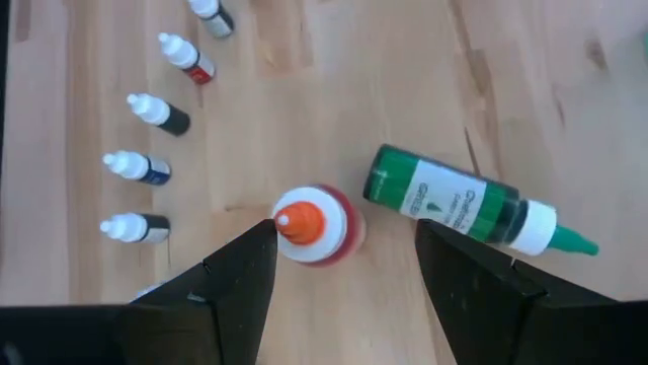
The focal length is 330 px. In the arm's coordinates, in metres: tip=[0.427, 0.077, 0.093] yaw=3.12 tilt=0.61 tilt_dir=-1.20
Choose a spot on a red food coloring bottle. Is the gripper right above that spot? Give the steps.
Red food coloring bottle: at (322, 235)
Spot straight below the gripper: (381, 243)
Error right in the picture ≈ -0.012 m
Error up in the picture ≈ 0.001 m
Picture right, in the arm's axes = (cos(yaw), sin(yaw)) = (cos(3.12), sin(3.12)) = (-1.000, 0.022)
Picture up, in the arm's axes = (-sin(yaw), cos(yaw)) = (-0.022, -1.000)
Move = error right × picture right + error up × picture up = -0.012 × (-1.000, 0.022) + 0.001 × (-0.022, -1.000) = (0.012, -0.001) m
Goal = tip + move = (0.427, 0.077) + (0.012, -0.001) = (0.439, 0.076) m
Length of the move = √(0.012² + (-0.001)²) = 0.012 m
Lined up (within 0.02 m)? 0.012 < 0.02, so yes
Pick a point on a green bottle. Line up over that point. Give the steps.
Green bottle: at (461, 206)
Spot straight below the gripper: (381, 243)
Error right in the picture ≈ 0.043 m
Error up in the picture ≈ 0.018 m
Picture right, in the arm's axes = (cos(yaw), sin(yaw)) = (cos(3.12), sin(3.12)) = (-1.000, 0.022)
Picture up, in the arm's axes = (-sin(yaw), cos(yaw)) = (-0.022, -1.000)
Move = error right × picture right + error up × picture up = 0.043 × (-1.000, 0.022) + 0.018 × (-0.022, -1.000) = (-0.043, -0.017) m
Goal = tip + move = (0.427, 0.077) + (-0.043, -0.017) = (0.384, 0.060) m
Length of the move = √((-0.043)² + (-0.017)²) = 0.046 m
Already lined up (within 0.02 m)? 0.046 ≥ 0.02, so no
